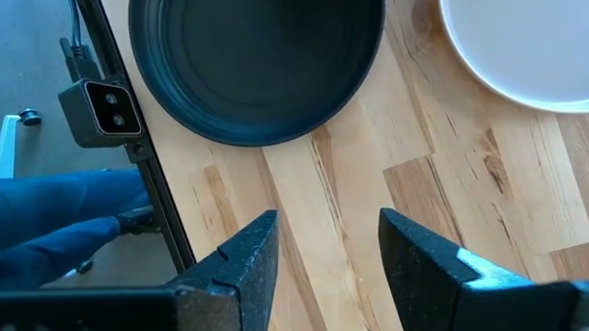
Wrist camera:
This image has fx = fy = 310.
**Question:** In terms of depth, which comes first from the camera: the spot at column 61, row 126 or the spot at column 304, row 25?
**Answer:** The spot at column 304, row 25

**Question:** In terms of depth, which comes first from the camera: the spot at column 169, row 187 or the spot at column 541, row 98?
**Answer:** The spot at column 541, row 98

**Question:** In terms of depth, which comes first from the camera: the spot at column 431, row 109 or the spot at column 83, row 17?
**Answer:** The spot at column 431, row 109

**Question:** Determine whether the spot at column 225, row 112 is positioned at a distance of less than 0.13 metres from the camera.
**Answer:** No

